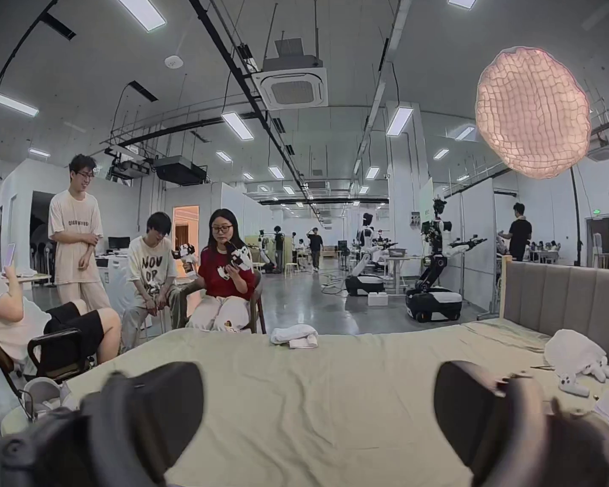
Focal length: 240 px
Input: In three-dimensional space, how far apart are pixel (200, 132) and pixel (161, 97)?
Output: 1.84 metres
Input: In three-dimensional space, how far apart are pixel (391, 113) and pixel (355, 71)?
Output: 1.78 metres
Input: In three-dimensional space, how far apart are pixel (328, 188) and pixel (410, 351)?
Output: 7.58 metres
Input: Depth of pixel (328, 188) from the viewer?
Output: 8.09 metres
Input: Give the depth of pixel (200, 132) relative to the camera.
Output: 6.87 metres
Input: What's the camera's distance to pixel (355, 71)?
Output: 4.73 metres
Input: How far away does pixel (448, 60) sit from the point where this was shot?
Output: 3.67 metres
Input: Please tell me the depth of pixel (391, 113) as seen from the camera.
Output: 5.92 metres
